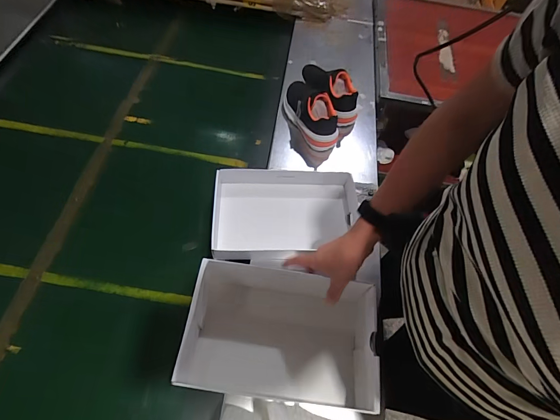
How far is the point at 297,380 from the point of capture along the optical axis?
557mm

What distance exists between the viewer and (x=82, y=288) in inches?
24.95

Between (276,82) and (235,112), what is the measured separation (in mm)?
152

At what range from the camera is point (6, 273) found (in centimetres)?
63.7

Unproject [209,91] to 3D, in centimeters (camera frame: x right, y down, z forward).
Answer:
(-20.7, -34.5, 95.2)

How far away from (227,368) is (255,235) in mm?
282

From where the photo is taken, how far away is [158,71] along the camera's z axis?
2.943 ft

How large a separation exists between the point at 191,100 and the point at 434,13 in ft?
2.976

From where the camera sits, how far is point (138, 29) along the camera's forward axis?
1.254 metres

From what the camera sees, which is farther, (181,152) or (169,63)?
(169,63)

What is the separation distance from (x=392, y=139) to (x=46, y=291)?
1193 millimetres

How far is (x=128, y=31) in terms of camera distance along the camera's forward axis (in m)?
1.241

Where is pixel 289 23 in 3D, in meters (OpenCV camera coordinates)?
(0.032, -0.654, 1.148)

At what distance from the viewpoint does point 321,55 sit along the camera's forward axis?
999mm

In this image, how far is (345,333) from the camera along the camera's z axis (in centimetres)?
60.4

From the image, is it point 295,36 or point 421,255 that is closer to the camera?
point 421,255

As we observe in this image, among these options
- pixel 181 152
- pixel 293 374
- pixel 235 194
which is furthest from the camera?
pixel 181 152

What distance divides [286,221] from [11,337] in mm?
553

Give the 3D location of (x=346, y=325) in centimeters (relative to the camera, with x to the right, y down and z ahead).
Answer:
(12.4, 21.5, 61.0)

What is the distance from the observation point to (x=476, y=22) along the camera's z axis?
3.843ft

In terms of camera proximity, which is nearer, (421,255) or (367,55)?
(421,255)

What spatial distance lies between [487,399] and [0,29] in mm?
1569

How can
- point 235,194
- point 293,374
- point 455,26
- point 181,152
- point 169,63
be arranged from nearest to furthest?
point 293,374
point 235,194
point 181,152
point 169,63
point 455,26
